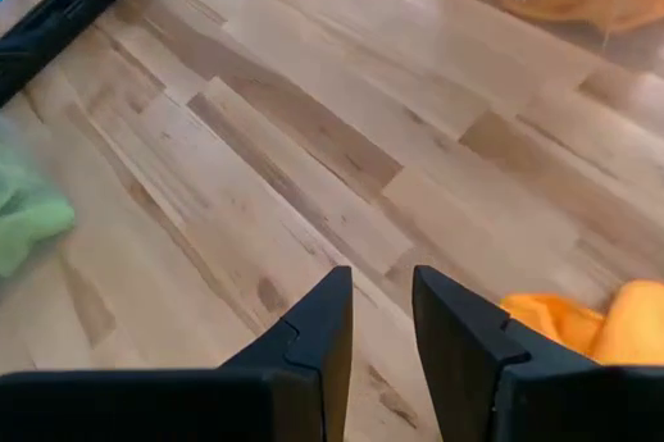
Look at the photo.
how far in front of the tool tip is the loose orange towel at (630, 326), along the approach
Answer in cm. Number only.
10.8
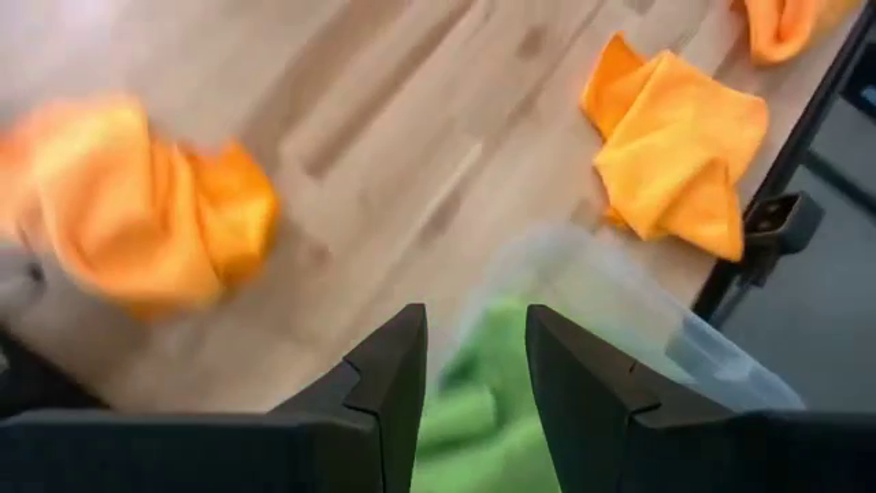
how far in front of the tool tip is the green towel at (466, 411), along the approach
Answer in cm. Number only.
16.8
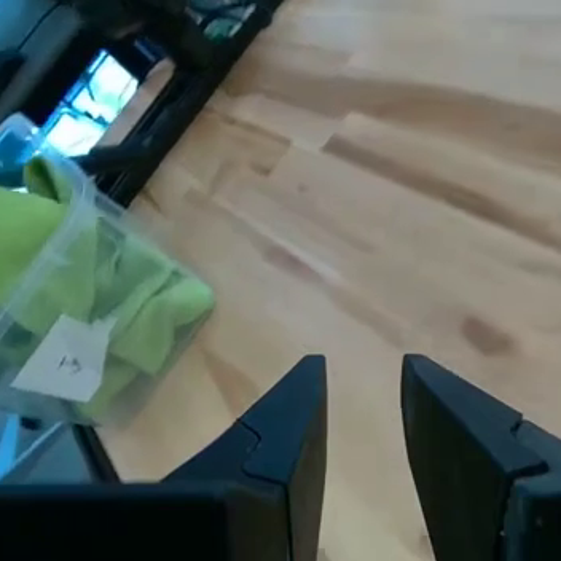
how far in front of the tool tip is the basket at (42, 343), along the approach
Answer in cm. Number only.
21.4
